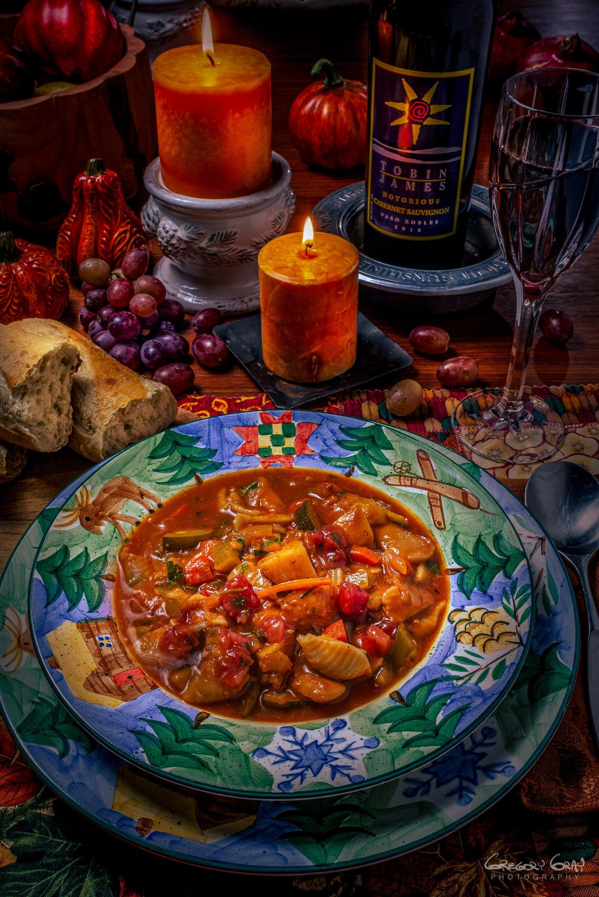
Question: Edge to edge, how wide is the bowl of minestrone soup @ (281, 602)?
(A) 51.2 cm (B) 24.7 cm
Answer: B

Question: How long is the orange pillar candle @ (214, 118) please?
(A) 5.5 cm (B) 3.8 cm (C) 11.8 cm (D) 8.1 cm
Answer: C

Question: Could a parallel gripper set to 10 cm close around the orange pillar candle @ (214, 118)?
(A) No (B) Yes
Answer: B

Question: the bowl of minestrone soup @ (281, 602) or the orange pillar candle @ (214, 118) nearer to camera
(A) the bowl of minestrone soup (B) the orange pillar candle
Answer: A

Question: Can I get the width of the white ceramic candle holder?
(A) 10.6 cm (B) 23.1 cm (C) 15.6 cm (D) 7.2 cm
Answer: A

